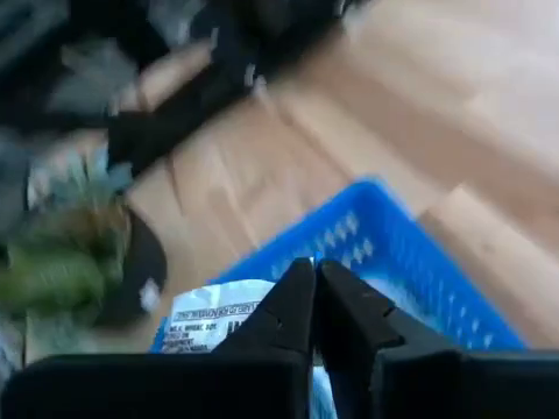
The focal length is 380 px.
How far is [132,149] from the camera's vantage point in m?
0.391

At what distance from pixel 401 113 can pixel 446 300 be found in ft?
0.527

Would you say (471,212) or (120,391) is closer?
(120,391)

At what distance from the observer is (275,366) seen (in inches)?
1.36

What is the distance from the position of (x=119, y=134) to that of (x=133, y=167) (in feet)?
0.129

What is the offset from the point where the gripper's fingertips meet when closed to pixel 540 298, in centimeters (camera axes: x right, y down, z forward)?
(11.7, 2.5, 7.4)

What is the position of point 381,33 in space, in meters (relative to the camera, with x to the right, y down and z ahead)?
(0.092, -0.159, 0.339)

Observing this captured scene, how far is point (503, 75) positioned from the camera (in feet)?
0.849

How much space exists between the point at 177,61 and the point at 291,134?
0.256 m

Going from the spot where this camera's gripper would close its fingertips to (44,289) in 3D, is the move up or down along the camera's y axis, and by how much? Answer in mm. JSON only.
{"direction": "down", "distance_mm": 26}

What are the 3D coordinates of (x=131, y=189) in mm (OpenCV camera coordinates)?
(-153, -21, 391)

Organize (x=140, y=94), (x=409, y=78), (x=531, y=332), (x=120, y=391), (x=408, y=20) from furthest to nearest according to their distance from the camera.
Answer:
(x=140, y=94) → (x=408, y=20) → (x=409, y=78) → (x=531, y=332) → (x=120, y=391)

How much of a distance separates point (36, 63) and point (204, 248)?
638 mm

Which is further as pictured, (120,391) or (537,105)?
(537,105)

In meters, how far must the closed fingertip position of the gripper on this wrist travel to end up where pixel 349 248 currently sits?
0.112

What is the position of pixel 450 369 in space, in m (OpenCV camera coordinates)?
(0.017, 0.016, 0.037)

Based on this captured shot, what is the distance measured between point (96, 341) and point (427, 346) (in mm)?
271

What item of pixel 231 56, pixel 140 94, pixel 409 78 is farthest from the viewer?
pixel 140 94

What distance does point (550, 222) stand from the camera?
19.8cm

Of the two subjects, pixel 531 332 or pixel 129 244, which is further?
pixel 129 244

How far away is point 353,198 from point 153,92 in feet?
1.221

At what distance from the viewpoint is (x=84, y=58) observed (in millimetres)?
743

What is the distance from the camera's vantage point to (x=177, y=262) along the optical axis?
1.005ft

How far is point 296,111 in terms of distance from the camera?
1.106 feet

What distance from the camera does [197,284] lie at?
286mm

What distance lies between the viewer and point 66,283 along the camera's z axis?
0.217 meters

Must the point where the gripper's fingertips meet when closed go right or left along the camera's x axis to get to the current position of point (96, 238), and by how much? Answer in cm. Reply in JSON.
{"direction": "left", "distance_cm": 12.3}
